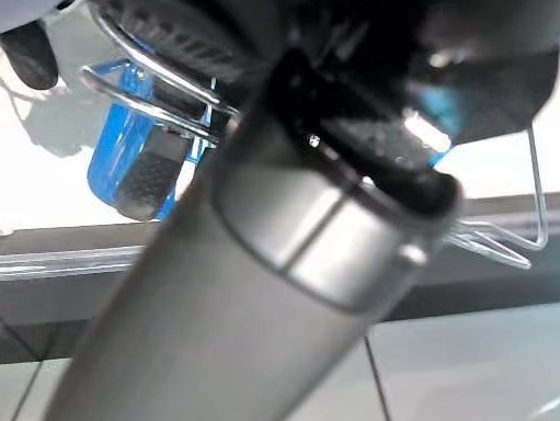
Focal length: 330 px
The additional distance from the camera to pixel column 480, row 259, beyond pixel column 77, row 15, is 21.6 centimetres.
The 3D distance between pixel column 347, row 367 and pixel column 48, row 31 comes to 80.9 centimetres.
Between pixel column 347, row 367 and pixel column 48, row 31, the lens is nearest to pixel column 48, row 31.
